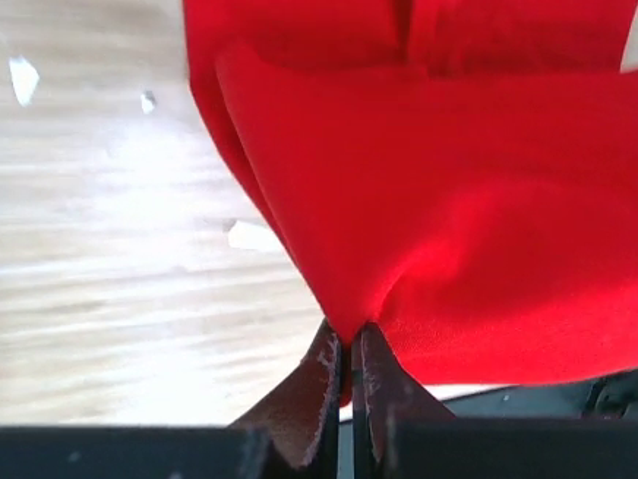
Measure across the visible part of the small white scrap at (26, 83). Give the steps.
Real size ~ 1.8 cm
Endpoints: (21, 55), (30, 103)
Size in the image = sqrt((30 - 21)**2 + (103 - 55)**2) = 49 px
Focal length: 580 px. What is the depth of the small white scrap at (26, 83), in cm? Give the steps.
Depth = focal length * real size / size in the image = 580 * 1.8 / 49 = 21.3 cm
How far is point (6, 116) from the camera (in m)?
0.23
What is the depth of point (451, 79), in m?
0.28
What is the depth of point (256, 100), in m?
0.23
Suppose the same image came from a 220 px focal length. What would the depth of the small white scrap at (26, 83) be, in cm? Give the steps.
Depth = focal length * real size / size in the image = 220 * 1.8 / 49 = 8.1 cm
